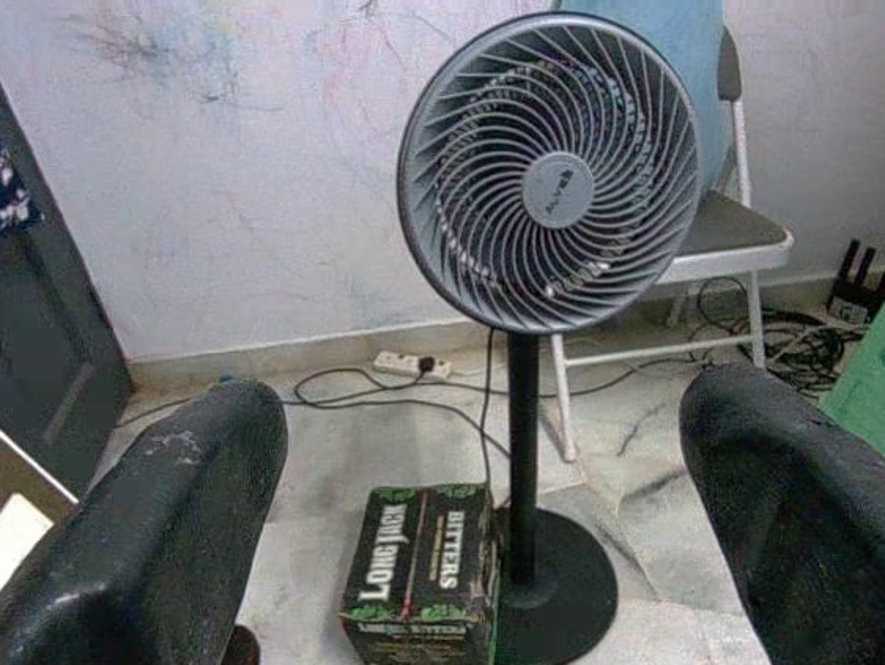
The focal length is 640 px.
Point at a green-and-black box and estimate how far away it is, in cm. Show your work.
Pixel: (425, 574)
Endpoints: (350, 575), (496, 583)
Span in pixels = √((496 - 350)² + (583 - 575)²) = 146 px
Physical span ≈ 20.2 cm
Depth = focal length · physical span / span in pixels = 640 · 20.2 / 146 = 88.5 cm
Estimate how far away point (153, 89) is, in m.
1.13
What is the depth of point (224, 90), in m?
1.15
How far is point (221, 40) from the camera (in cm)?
110.7
